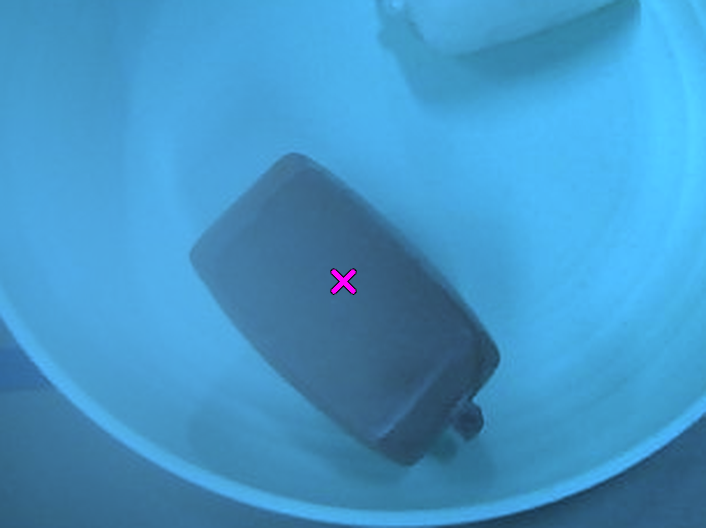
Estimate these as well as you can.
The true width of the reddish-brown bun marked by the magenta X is 3 cm.
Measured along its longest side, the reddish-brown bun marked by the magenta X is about 7 cm.
